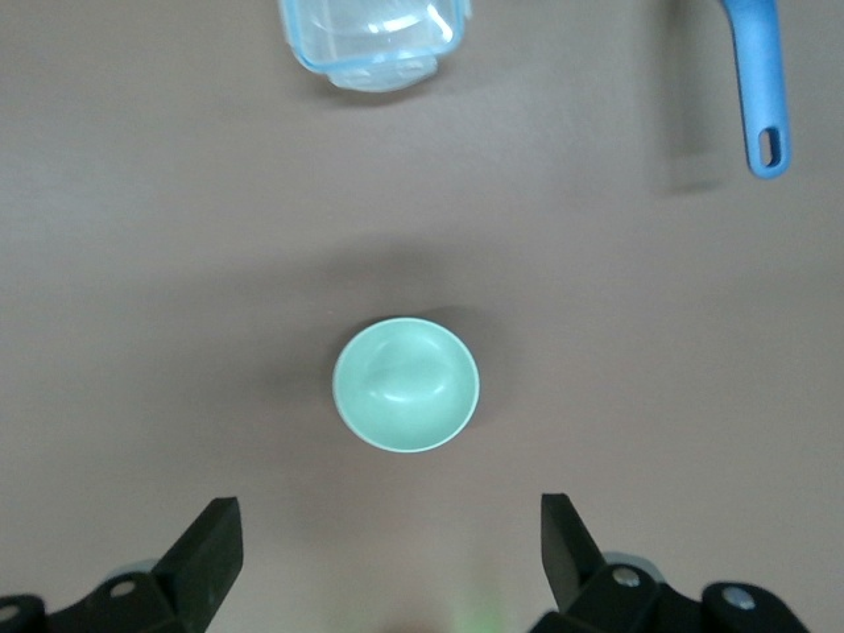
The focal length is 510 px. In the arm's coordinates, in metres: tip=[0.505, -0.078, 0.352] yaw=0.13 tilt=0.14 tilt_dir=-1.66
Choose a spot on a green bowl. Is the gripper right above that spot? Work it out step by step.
Green bowl: at (405, 375)
Going straight down, the gripper lands at: (421, 292)
Offset right in the picture ≈ -0.016 m
Offset up in the picture ≈ -0.084 m
Picture right, in the arm's axes = (cos(yaw), sin(yaw)) = (cos(0.13), sin(0.13)) = (0.992, 0.130)
Picture up, in the arm's axes = (-sin(yaw), cos(yaw)) = (-0.130, 0.992)
Move = offset right × picture right + offset up × picture up = -0.016 × (0.992, 0.130) + (-0.084) × (-0.130, 0.992) = (-0.005, -0.085) m
New position = tip + move = (0.505, -0.078) + (-0.005, -0.085) = (0.500, -0.163) m
Distance to move = √((-0.005)² + (-0.085)²) = 0.085 m
Lined up (within 0.02 m)? 0.085 ≥ 0.02, so no
